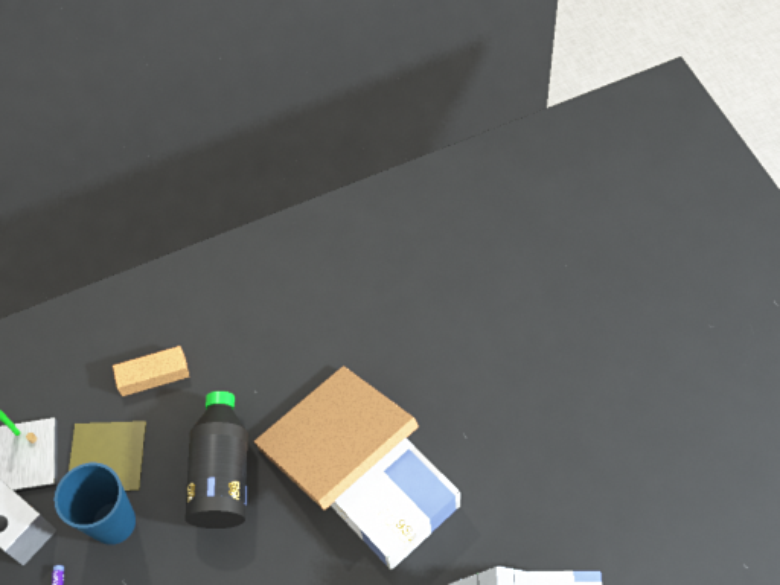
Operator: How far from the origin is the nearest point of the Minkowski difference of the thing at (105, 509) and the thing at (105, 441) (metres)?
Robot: 0.011 meters.
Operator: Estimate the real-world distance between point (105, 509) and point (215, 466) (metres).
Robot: 0.140 meters.
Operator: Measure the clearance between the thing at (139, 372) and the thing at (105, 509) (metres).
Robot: 0.118 meters.
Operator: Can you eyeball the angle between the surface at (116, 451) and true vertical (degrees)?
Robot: 90°.
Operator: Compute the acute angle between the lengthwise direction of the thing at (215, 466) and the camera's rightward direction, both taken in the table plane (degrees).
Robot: 88°.
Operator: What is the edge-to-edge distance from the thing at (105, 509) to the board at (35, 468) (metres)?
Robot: 0.054 meters.
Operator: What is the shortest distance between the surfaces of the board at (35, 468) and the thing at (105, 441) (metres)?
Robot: 0.012 meters.
